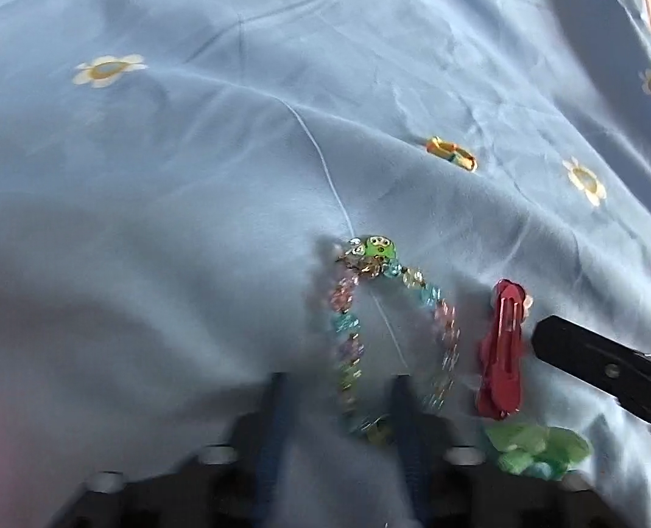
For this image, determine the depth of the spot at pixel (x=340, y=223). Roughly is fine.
6 inches
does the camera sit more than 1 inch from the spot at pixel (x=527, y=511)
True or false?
True
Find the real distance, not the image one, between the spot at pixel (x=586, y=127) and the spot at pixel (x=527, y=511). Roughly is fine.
16 inches
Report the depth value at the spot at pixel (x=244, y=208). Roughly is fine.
6 inches
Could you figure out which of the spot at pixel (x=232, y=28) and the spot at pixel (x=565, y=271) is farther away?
The spot at pixel (x=232, y=28)
